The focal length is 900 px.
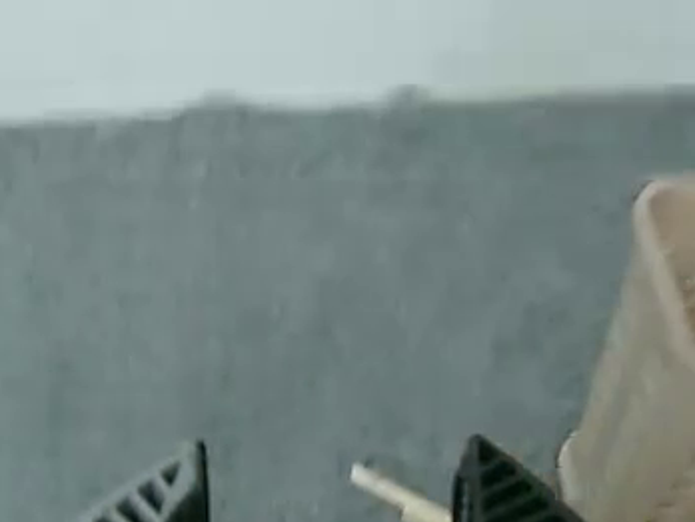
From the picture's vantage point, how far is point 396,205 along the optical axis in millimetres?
459

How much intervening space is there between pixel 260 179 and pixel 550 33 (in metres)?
0.193

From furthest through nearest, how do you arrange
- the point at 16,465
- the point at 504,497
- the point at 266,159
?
the point at 266,159 > the point at 16,465 > the point at 504,497

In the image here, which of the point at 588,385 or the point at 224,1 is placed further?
the point at 224,1

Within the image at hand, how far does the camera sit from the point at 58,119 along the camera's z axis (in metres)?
0.519

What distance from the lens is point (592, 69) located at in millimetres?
555

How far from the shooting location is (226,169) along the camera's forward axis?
0.483 metres

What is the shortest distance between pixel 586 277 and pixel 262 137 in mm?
188

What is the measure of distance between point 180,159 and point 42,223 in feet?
0.265

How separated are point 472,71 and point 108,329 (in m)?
0.270

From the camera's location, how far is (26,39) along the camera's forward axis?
522mm

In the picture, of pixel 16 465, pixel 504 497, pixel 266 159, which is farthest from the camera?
pixel 266 159

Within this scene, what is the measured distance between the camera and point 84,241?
456 mm

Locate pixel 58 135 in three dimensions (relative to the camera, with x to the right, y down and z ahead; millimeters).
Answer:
(-163, -71, 508)

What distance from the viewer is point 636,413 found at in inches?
11.41

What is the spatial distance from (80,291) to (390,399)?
16.3 centimetres

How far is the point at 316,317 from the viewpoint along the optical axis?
41.9 cm

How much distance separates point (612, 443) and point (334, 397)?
12.5 centimetres

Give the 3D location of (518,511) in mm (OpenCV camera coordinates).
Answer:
(21, 31, 112)

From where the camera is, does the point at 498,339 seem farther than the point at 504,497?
Yes

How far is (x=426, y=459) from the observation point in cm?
37.0

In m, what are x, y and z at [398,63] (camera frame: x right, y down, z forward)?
(0.030, -0.116, 0.547)

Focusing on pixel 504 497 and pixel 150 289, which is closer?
pixel 504 497
